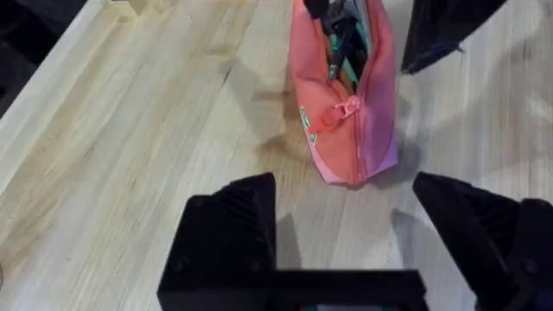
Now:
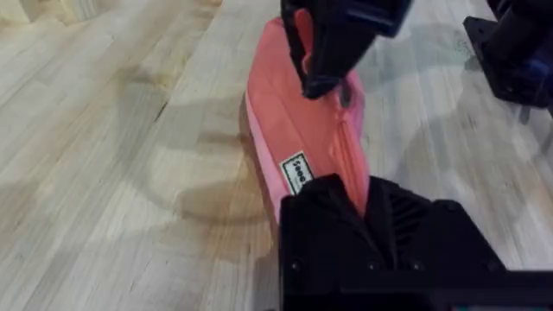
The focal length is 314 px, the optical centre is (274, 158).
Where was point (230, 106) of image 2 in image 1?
[278, 66]
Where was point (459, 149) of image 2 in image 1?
[498, 87]
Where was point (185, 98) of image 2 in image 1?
[244, 64]
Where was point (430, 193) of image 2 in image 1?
[450, 133]
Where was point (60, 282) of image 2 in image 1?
[171, 196]
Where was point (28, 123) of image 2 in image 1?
[145, 95]
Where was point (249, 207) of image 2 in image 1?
[286, 149]
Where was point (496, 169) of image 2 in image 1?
[537, 105]
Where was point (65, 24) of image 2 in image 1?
[159, 12]
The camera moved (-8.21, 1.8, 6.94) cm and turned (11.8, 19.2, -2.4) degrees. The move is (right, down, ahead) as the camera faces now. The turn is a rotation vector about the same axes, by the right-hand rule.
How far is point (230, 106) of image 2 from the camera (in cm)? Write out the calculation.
Match in image 1: (278, 66)
Lens distortion: small
With the camera's turn undone = (278, 66) rotated by (-11.8, -19.2, 2.4) degrees = (173, 129)
Disparity in x = 173 - 230 = -57 px
Pixels from centre = 173 - 274 = -101 px
Depth = (focal length × move right - pixels from centre × move ahead) / disparity = (314 × (-8.21) - (-101) × 6.94) / (-57) = (-2577.94 - (-700.94)) / (-57) = -1877 / (-57) = 32.9 cm
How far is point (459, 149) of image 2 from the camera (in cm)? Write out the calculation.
Match in image 1: (498, 87)
Lens distortion: small
With the camera's turn undone = (498, 87) rotated by (-11.8, -19.2, 2.4) degrees = (364, 165)
Disparity in x = 364 - 459 = -95 px
Pixels from centre = 364 - 274 = 90 px
Depth = (focal length × move right - pixels from centre × move ahead) / disparity = (314 × (-8.21) - 90 × 6.94) / (-95) = (-2577.94 - 624.6) / (-95) = -3202.54 / (-95) = 33.7 cm
